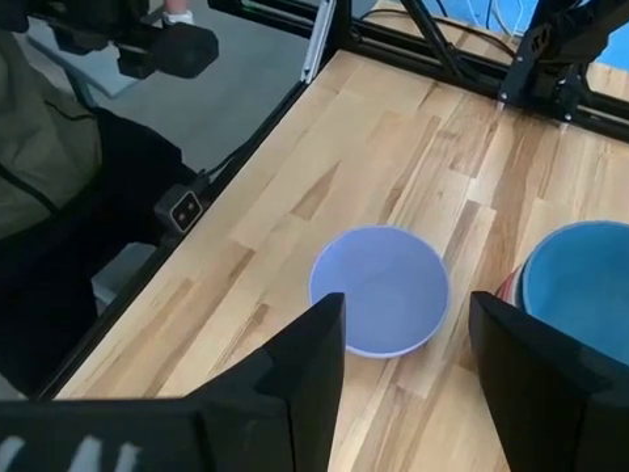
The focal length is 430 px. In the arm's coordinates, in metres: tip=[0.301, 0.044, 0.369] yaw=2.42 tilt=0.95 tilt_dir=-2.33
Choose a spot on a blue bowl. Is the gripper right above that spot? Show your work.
Blue bowl: pixel (380, 266)
Going straight down, the gripper lands at: (363, 467)
Error right in the picture ≈ 0.016 m
Error up in the picture ≈ 0.200 m
Picture right, in the arm's axes = (cos(yaw), sin(yaw)) = (cos(2.42), sin(2.42)) = (-0.751, 0.661)
Picture up, in the arm's axes = (-sin(yaw), cos(yaw)) = (-0.661, -0.751)
Move = error right * picture right + error up * picture up = 0.016 * (-0.751, 0.661) + 0.200 * (-0.661, -0.751) = (-0.144, -0.140) m
Target = tip + move = (0.301, 0.044) + (-0.144, -0.140) = (0.157, -0.096) m
Distance to move = sqrt((-0.144)^2 + (-0.140)^2) = 0.201 m
Lined up (within 0.02 m)? 0.201 >= 0.02, so no
